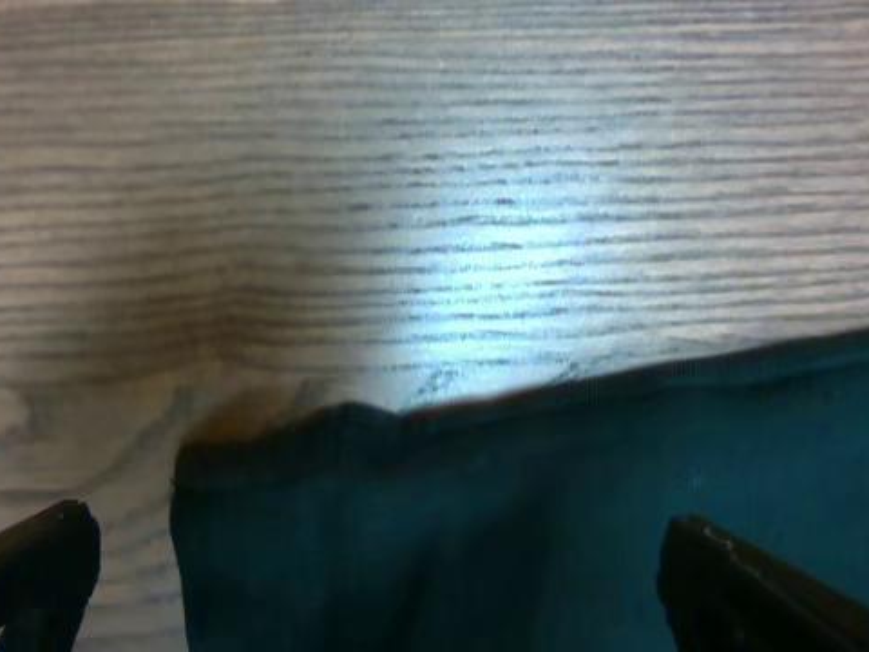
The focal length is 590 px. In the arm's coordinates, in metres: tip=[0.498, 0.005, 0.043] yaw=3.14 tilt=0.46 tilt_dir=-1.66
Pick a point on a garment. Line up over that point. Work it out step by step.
Garment: pixel (440, 527)
Going straight down, the gripper lands at: (371, 465)
Error right in the image ≈ 0.017 m
Error up in the image ≈ -0.015 m
Image right, in the arm's axes = (cos(yaw), sin(yaw)) = (cos(3.14), sin(3.14)) = (-1.000, 0.002)
Image up, in the arm's axes = (-sin(yaw), cos(yaw)) = (-0.002, -1.000)
Move = error right × image right + error up × image up = 0.017 × (-1.000, 0.002) + (-0.015) × (-0.002, -1.000) = (-0.017, 0.015) m
New position = tip + move = (0.498, 0.005) + (-0.017, 0.015) = (0.481, 0.020) m
Distance to move = √((-0.017)² + 0.015²) = 0.023 m
Already lined up (within 0.02 m)? 0.023 ≥ 0.02, so no
